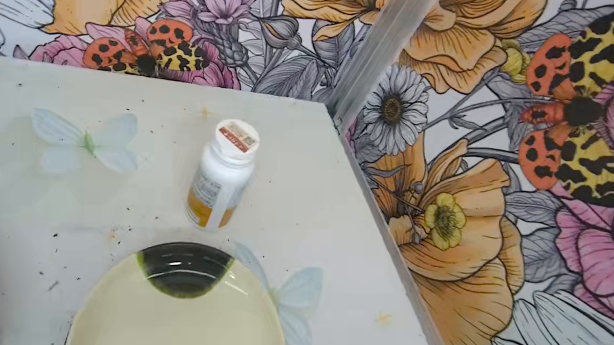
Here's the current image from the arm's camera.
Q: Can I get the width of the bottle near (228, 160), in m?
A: The bottle near (228, 160): about 0.044 meters.
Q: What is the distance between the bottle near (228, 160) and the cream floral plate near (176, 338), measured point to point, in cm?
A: Roughly 13.3 centimeters.
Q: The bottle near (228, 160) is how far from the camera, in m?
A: Around 0.306 meters.
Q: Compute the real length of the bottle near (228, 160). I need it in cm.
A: I'd put the bottle near (228, 160) at 10.7 centimeters.
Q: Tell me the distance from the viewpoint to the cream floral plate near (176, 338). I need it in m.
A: 0.275 meters from the camera.
